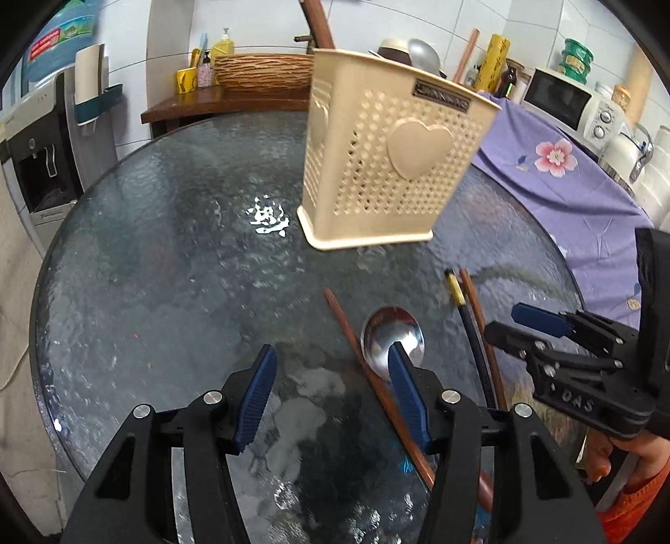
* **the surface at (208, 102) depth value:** 21.4 in
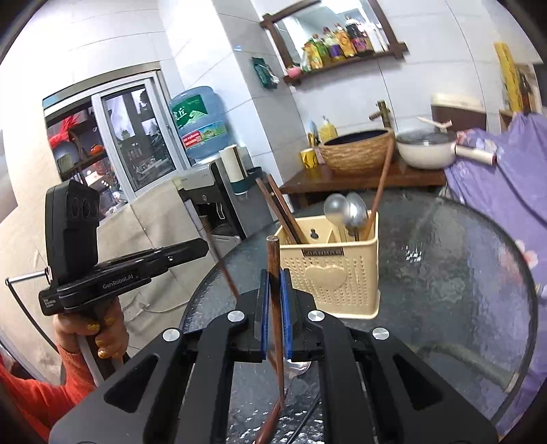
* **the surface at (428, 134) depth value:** 24.8 in
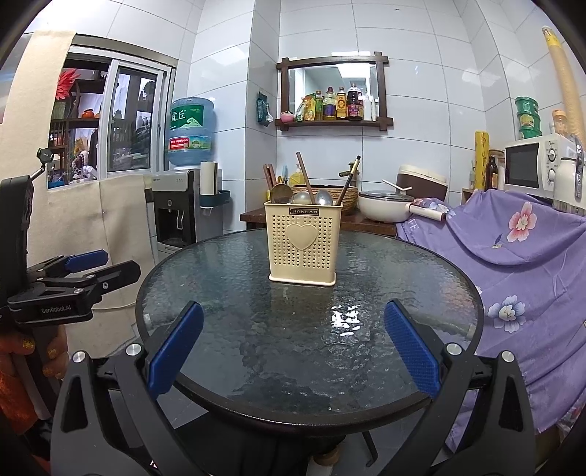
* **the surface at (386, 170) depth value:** 51.0 in
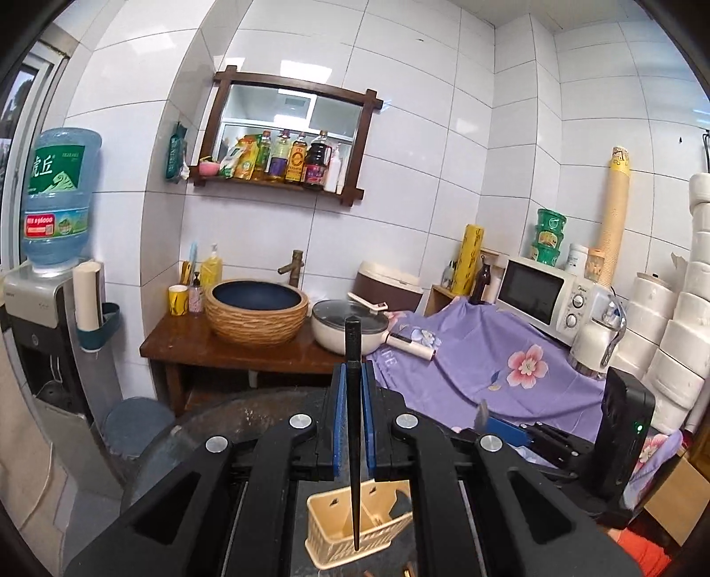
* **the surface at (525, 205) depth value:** 41.7 in
